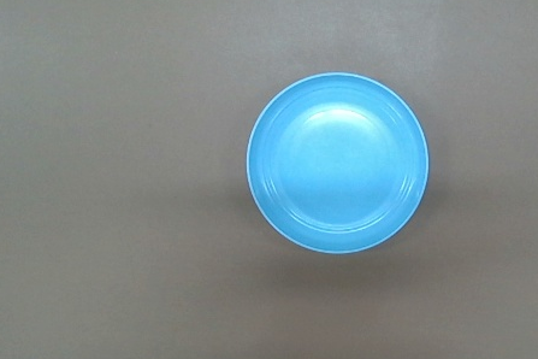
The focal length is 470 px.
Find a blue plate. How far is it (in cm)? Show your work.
Position in the image: (338, 151)
Edges: (247, 162), (427, 162)
Size in the image = 427 - 247 = 180 px
True size ~ 19.7 cm
Depth = focal length * true size / size in the image = 470 * 19.7 / 180 = 51.4 cm
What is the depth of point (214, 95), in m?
0.52
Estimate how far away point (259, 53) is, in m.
0.51
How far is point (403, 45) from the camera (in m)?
0.50
